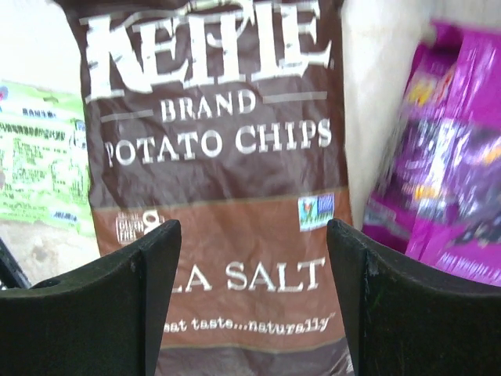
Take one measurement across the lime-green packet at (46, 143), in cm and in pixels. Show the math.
True size ≈ 9.7 cm
Opposite edges: (46, 91), (46, 223)
Size in pixels = 223 − 91 = 132 px
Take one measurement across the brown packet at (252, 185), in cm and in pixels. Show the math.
True size ≈ 15.8 cm
Opposite edges: (90, 192), (347, 181)
Size in pixels = √((347 − 90)² + (192 − 181)²) = 257 px
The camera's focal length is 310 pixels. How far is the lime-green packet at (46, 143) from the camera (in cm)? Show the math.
Distance from the camera = focal length × true size / size in pixels = 310 × 9.7 / 132 = 22.8 cm
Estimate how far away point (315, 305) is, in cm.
19.1
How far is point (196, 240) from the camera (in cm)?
18.7
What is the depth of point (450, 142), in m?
0.150
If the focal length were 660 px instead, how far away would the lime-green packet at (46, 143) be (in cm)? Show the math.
Distance from the camera = focal length × true size / size in pixels = 660 × 9.7 / 132 = 48.5 cm
